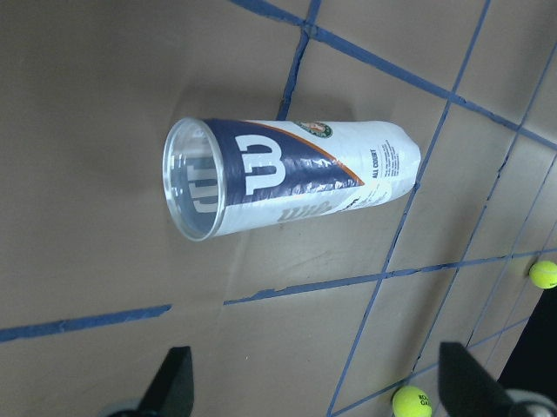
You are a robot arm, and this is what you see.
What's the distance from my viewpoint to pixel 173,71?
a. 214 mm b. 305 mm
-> a.
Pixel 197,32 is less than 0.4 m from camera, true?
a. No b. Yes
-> b.
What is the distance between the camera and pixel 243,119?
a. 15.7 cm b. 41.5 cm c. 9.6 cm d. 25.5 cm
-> d.
